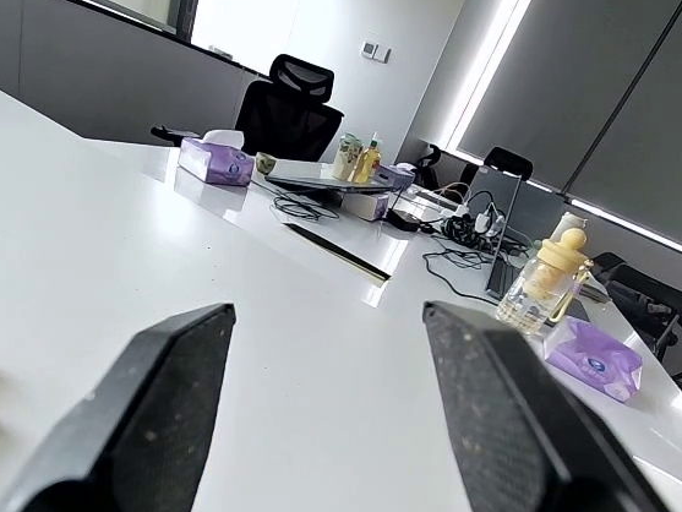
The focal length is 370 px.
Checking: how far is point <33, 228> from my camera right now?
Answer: 38.7 cm
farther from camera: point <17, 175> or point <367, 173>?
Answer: Point <367, 173>
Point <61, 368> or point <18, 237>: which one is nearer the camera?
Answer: Point <61, 368>
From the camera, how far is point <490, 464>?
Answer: 6.5 cm
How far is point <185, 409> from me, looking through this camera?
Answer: 7.2 cm
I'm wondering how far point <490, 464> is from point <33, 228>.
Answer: 47.7 cm
